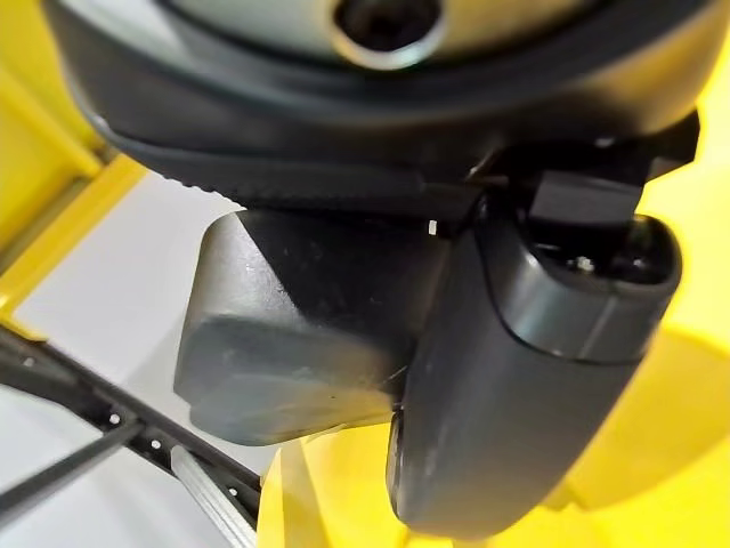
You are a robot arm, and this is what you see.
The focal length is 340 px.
- How far away does point (162, 137) sit from the point where this was shot in inches? Just the number.
= 2.5
- Depth estimate for point (608, 115), please. Give it in inches. Just the number.
= 2.1
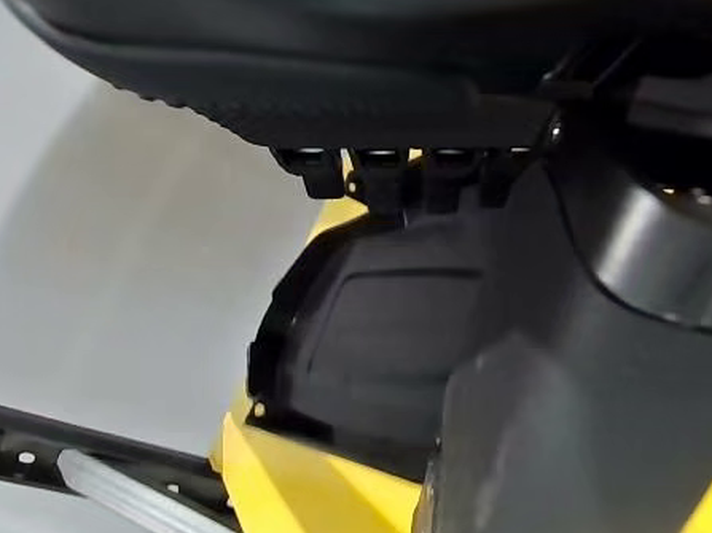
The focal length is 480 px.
- How far away does point (512, 516) sit from the point where this was shot in inches? Just the number.
= 2.9
- Depth estimate for point (276, 108), please. Give it in inches. Just the number.
= 2.9
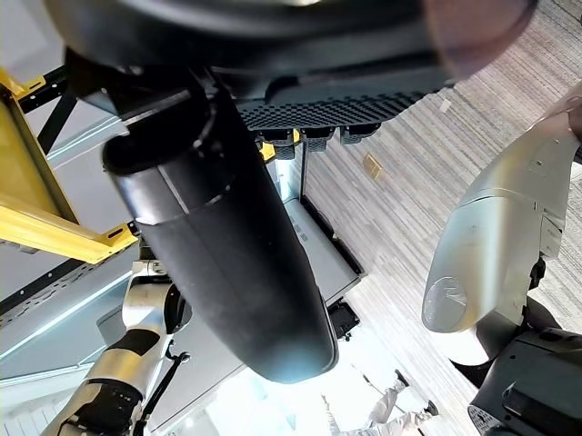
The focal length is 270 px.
- How far away does point (517, 367) sit from the point where this was shot in inches? Just the number.
= 8.8
- Depth estimate for point (48, 223), please. Give it in inches. Just the number.
= 16.4
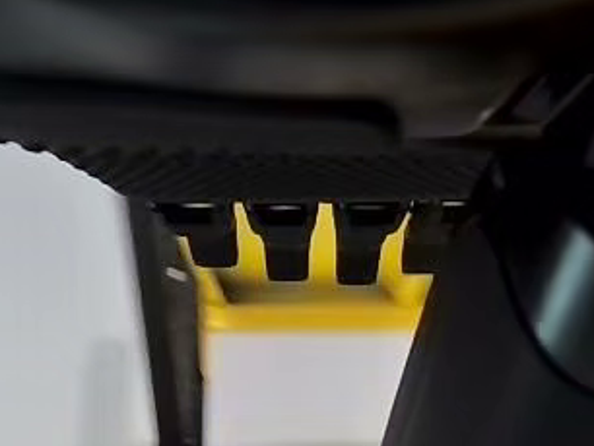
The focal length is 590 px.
- How far away does point (263, 156) sit from the point where this was shot in inches? Just the number.
= 3.1
- Depth estimate for point (470, 82), please. Give it in inches. Just the number.
= 2.3
